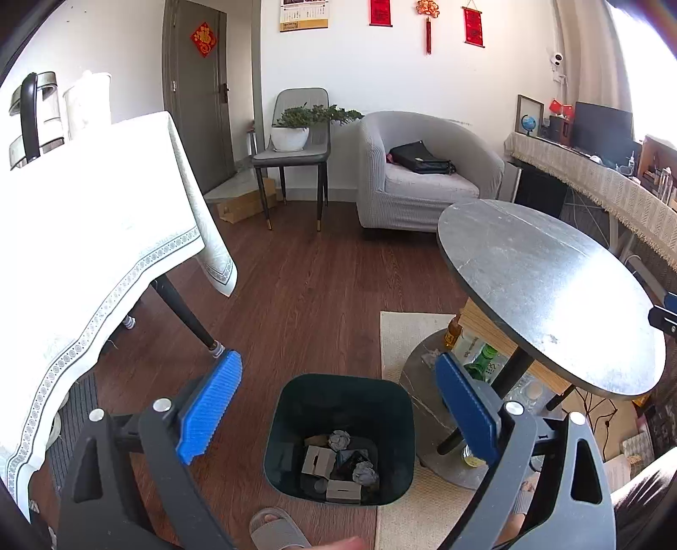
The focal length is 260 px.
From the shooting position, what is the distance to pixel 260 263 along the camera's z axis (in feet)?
3.952

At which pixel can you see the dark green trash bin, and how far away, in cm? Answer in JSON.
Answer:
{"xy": [338, 393], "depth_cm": 45.8}

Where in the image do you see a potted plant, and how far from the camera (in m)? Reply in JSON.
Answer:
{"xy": [295, 126], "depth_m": 1.168}

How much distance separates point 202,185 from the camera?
2.112 metres

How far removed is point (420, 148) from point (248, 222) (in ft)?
3.832

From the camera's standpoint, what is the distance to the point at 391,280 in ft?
3.610

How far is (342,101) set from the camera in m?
1.383

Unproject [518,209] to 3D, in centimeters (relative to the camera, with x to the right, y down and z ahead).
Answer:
(40.1, -15.6, 45.3)

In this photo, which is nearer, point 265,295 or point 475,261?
point 475,261

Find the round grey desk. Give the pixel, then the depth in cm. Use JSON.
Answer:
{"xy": [550, 305], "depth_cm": 21.7}

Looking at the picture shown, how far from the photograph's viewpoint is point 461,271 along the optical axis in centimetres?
26.5

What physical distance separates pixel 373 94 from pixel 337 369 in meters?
1.574

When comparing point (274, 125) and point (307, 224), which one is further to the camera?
point (307, 224)

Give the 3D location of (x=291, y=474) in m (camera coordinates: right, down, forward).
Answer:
(-0.097, 0.428, 0.449)

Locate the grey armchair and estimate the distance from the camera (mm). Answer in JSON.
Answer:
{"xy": [423, 178], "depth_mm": 1115}

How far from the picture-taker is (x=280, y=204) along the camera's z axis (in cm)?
180.5

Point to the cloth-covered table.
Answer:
(85, 236)

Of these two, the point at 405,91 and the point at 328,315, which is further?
the point at 405,91

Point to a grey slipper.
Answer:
(277, 528)

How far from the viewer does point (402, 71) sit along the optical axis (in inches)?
47.48

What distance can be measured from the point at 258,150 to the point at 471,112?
1504 millimetres

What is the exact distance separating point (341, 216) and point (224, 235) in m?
0.733

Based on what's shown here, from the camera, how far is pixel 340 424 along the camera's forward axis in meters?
0.557
